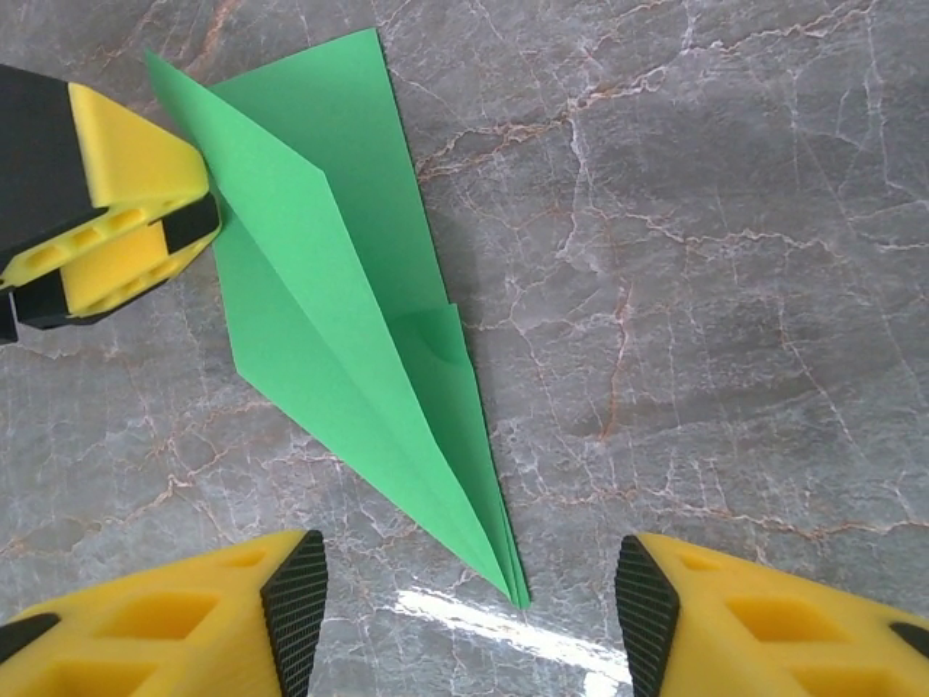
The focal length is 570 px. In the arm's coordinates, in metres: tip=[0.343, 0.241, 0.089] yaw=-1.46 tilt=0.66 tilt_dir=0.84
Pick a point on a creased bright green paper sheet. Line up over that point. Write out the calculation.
Creased bright green paper sheet: pixel (346, 334)
Where the gripper would land: (592, 476)
Gap right in the picture ≈ -0.065 m
Gap up in the picture ≈ 0.039 m
Picture right, in the arm's axes = (cos(yaw), sin(yaw)) = (cos(-1.46), sin(-1.46)) = (0.111, -0.994)
Picture up, in the arm's axes = (-sin(yaw), cos(yaw)) = (0.994, 0.111)
Move = gap right × picture right + gap up × picture up = -0.065 × (0.111, -0.994) + 0.039 × (0.994, 0.111) = (0.032, 0.069) m
Goal = tip + move = (0.343, 0.241) + (0.032, 0.069) = (0.375, 0.310) m
Length of the move = √(0.032² + 0.069²) = 0.076 m
Lined up to begin with (within 0.02 m)? 0.076 ≥ 0.02, so no
